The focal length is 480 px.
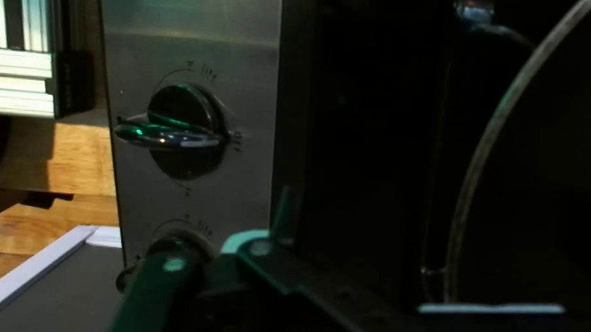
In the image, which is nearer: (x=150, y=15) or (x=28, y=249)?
(x=150, y=15)

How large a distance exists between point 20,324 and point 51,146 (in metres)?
0.709

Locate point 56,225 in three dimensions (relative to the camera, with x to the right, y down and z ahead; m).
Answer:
(-0.607, 0.153, 1.299)

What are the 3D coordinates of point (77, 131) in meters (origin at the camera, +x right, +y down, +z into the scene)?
(-0.142, -0.023, 0.329)

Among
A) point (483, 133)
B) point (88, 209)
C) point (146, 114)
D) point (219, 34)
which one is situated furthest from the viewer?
point (88, 209)

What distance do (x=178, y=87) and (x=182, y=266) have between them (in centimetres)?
13.5

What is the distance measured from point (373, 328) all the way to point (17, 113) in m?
0.274

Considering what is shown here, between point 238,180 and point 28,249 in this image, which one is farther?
point 28,249

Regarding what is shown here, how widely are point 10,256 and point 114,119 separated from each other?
127.0 centimetres

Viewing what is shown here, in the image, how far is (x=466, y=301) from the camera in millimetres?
195

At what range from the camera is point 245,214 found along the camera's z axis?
0.227 meters

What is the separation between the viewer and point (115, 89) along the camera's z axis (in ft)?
0.854

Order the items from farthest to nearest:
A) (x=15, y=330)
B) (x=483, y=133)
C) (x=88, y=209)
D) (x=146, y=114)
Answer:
(x=88, y=209) > (x=15, y=330) > (x=146, y=114) > (x=483, y=133)

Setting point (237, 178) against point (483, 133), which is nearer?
point (483, 133)

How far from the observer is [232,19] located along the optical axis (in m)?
0.209

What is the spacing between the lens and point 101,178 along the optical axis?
1.102 ft

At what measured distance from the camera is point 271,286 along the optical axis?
0.102m

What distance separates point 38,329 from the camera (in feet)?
2.895

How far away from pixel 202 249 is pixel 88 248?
1.039 m

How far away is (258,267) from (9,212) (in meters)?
1.416

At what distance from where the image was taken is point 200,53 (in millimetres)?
222

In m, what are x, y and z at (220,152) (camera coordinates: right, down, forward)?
(-0.034, -0.006, 0.226)

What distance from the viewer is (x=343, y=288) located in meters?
0.093
